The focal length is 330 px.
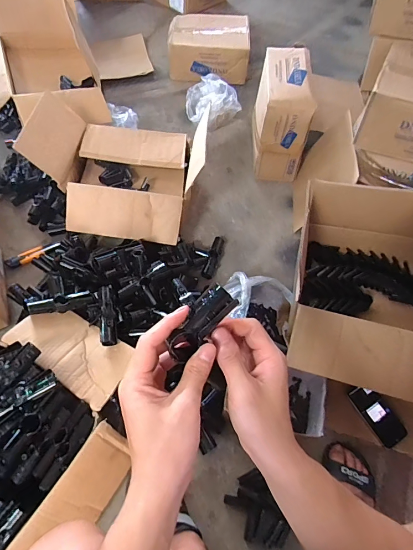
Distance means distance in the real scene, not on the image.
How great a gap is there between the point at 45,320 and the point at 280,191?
32.40 inches

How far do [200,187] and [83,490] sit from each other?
0.899 meters

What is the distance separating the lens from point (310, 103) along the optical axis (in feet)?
3.058

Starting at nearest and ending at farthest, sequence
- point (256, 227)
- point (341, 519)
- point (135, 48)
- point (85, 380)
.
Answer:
point (341, 519)
point (85, 380)
point (256, 227)
point (135, 48)

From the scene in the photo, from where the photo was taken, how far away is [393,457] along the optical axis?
0.731m

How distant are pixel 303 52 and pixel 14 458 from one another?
4.304 feet

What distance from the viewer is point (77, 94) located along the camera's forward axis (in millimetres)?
1064

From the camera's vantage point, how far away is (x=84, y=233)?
0.922 meters

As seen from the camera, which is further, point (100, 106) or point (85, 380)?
point (100, 106)

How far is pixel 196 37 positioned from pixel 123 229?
1003mm

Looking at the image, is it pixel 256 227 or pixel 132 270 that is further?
pixel 256 227

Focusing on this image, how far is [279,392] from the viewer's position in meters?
0.306

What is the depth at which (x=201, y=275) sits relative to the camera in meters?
0.935

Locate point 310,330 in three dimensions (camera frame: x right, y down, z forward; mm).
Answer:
(219, 116, 697)

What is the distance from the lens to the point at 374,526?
1.051 feet

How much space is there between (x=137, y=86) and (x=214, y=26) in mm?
426

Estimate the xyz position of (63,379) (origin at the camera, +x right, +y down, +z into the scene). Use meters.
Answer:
(-0.281, 0.206, 0.653)

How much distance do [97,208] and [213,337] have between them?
708 mm

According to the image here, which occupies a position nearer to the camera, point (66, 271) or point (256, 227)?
point (66, 271)

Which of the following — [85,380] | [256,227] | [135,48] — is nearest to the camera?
[85,380]

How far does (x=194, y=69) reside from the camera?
56.77 inches

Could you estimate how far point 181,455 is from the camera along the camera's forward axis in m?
0.262

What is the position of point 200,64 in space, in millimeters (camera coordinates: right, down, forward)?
(-25, -898, 1416)
